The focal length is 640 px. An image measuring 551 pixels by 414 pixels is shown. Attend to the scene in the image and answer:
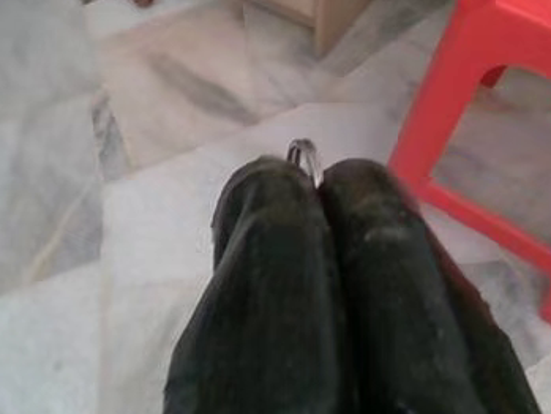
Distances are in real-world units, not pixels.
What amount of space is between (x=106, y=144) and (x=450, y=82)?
1.951 feet

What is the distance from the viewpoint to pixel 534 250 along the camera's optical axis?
79.2 cm

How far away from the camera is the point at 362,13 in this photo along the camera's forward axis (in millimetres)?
1192

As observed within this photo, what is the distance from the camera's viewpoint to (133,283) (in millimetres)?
932

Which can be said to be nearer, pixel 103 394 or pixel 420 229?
pixel 420 229

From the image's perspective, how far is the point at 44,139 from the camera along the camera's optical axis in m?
1.068

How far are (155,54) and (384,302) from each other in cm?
115.5

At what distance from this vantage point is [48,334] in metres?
0.902

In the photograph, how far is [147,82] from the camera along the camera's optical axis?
3.680ft

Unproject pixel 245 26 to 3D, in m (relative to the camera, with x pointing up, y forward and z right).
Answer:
(0.343, 1.187, -0.059)

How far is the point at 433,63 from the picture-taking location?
0.707 metres

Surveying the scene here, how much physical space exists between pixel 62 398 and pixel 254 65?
2.025 ft

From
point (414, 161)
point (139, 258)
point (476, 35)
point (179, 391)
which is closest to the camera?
point (179, 391)

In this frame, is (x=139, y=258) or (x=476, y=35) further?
(x=139, y=258)

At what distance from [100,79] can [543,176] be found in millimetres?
763

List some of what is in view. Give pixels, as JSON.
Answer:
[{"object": "small silver key ring", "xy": [303, 152]}]

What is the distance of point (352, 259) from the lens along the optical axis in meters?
0.069

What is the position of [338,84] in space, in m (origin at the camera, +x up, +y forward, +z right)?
(0.216, 1.111, 0.109)
